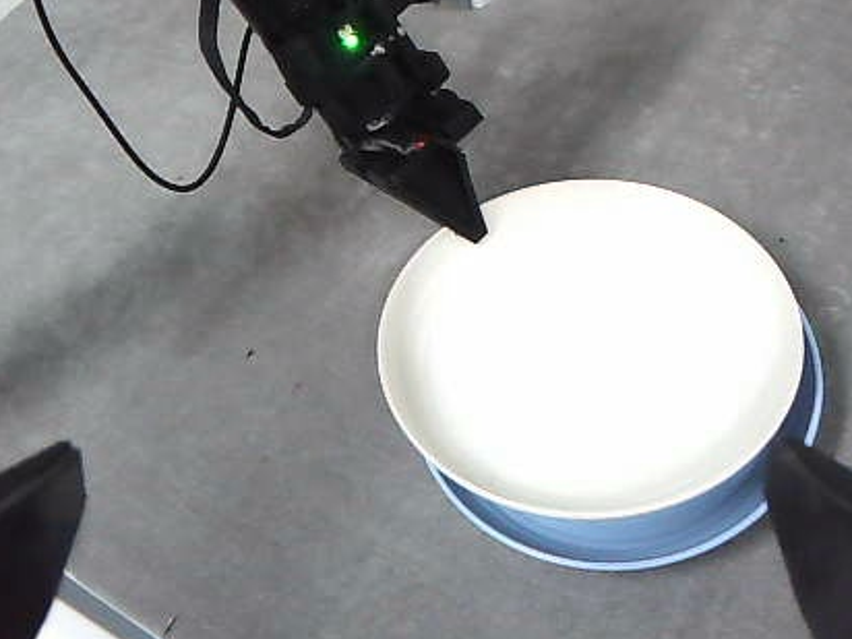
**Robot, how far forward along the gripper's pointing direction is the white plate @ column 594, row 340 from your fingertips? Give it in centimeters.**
32.4 centimeters.

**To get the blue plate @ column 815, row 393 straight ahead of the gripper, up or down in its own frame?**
Down.

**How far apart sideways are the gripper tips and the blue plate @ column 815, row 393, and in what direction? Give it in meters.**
0.186 meters right.

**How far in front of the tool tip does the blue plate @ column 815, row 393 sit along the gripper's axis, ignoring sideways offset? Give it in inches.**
11.2 inches.

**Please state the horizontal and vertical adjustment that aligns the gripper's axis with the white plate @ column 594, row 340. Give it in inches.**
3.4 inches right, 5.8 inches down.

